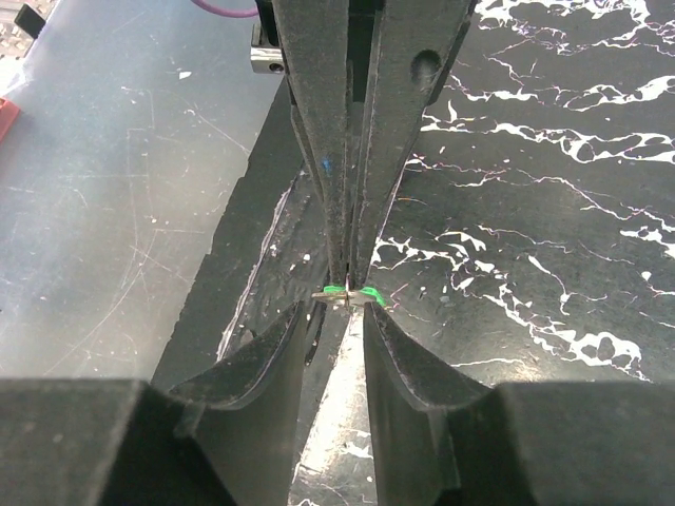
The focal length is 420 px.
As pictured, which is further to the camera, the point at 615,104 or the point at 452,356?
the point at 615,104

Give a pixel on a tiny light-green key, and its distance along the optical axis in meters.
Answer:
(348,295), 0.154 meters

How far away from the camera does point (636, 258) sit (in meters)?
0.300

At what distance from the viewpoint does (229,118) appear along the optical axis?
1.402 ft

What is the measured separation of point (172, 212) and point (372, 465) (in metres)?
0.295

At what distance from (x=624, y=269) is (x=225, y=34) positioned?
459 mm

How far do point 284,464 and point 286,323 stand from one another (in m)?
0.039

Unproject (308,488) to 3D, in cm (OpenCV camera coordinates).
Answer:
(-2.2, 17.4, 30.8)

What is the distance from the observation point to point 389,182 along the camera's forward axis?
0.424 ft

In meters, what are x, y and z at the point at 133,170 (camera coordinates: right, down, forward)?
(-0.219, -0.093, 0.439)

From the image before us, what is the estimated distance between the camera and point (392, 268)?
34.1 cm

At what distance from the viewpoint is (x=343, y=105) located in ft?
0.383

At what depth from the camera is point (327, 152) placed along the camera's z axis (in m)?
0.124

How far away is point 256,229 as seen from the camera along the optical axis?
1.250 feet

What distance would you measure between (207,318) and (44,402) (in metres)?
0.351

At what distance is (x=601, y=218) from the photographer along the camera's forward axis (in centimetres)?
31.4

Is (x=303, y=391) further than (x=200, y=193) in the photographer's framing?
No
